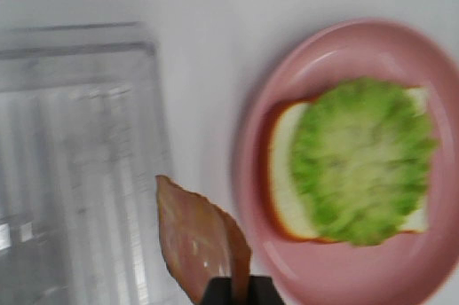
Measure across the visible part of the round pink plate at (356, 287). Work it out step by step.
Real size ~ 20.7 cm
Opposite edges: (297, 298), (427, 39)
Size in the image = sqrt((427 - 297)**2 + (298 - 39)**2) = 290 px
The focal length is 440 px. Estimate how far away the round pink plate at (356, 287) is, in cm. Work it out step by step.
Depth = focal length * real size / size in the image = 440 * 20.7 / 290 = 31.4 cm
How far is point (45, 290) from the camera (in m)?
0.25
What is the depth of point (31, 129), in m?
0.25
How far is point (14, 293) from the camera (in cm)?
24.4
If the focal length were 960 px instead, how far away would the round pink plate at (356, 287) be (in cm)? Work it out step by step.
Depth = focal length * real size / size in the image = 960 * 20.7 / 290 = 68.5 cm
